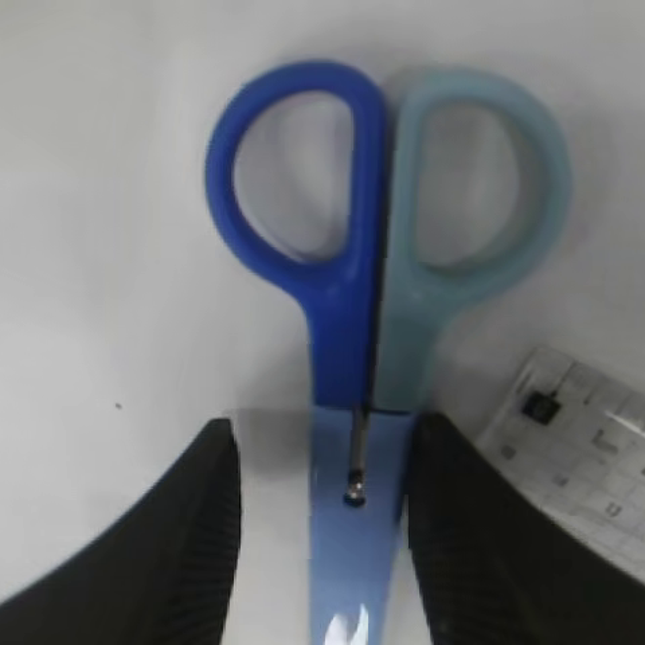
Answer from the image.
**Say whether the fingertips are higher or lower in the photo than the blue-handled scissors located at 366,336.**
lower

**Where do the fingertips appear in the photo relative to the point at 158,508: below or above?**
above

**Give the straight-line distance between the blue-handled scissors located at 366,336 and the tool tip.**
~1.0 inches

